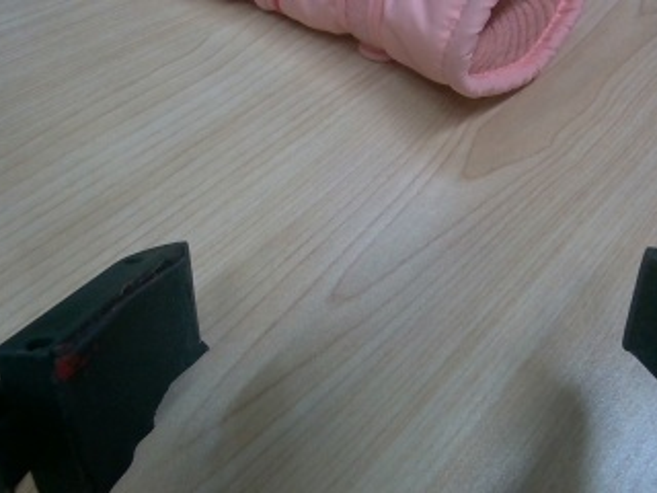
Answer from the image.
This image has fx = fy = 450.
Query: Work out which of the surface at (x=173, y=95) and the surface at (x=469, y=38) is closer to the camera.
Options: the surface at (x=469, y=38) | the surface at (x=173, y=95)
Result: the surface at (x=469, y=38)
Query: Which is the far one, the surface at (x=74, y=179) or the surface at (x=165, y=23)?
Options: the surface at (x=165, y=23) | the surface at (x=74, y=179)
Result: the surface at (x=165, y=23)
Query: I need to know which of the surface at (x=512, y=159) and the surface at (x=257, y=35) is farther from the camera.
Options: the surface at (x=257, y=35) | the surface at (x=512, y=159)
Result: the surface at (x=257, y=35)
